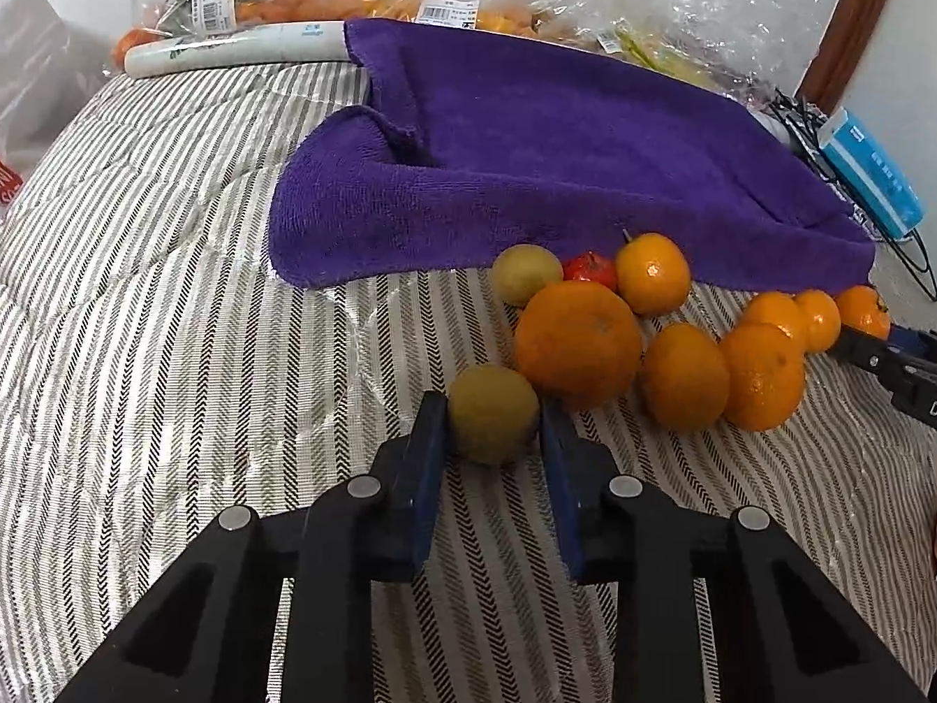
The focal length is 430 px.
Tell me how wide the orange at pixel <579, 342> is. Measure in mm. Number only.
40
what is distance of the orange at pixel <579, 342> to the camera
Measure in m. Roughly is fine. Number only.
0.12
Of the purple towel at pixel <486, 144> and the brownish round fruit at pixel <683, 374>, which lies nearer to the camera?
brownish round fruit
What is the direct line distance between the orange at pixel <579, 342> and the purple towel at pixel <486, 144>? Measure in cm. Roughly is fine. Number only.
15
